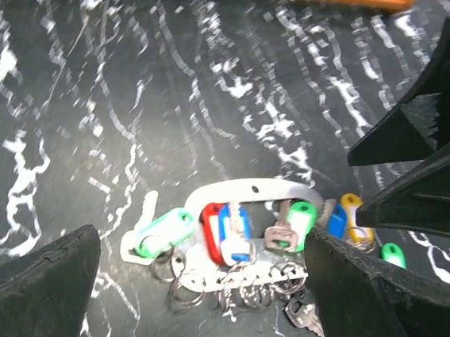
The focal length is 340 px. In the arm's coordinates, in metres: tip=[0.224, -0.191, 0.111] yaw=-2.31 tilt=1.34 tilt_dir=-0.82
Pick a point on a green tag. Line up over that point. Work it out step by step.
Green tag: at (171, 227)
Spot straight below the gripper: (156, 278)
Error right in the picture ≈ 0.007 m
Error up in the picture ≈ 0.035 m
Picture right, in the arm's axes = (cos(yaw), sin(yaw)) = (cos(-2.31), sin(-2.31)) = (-0.674, -0.739)
Picture up, in the arm's axes = (-sin(yaw), cos(yaw)) = (0.739, -0.674)
Move = error right × picture right + error up × picture up = 0.007 × (-0.674, -0.739) + 0.035 × (0.739, -0.674) = (0.021, -0.029) m
Target = tip + move = (0.224, -0.191) + (0.021, -0.029) = (0.245, -0.220) m
Distance to move = √(0.021² + (-0.029)²) = 0.036 m
Already lined up (within 0.02 m)? 0.036 ≥ 0.02, so no
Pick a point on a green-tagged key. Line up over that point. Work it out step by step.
Green-tagged key: at (391, 251)
Spot straight below the gripper: (156, 278)
Error right in the picture ≈ 0.205 m
Error up in the picture ≈ 0.037 m
Picture right, in the arm's axes = (cos(yaw), sin(yaw)) = (cos(-2.31), sin(-2.31)) = (-0.674, -0.739)
Picture up, in the arm's axes = (-sin(yaw), cos(yaw)) = (0.739, -0.674)
Move = error right × picture right + error up × picture up = 0.205 × (-0.674, -0.739) + 0.037 × (0.739, -0.674) = (-0.111, -0.176) m
Target = tip + move = (0.224, -0.191) + (-0.111, -0.176) = (0.113, -0.367) m
Distance to move = √((-0.111)² + (-0.176)²) = 0.208 m
Already lined up (within 0.02 m)? 0.208 ≥ 0.02, so no
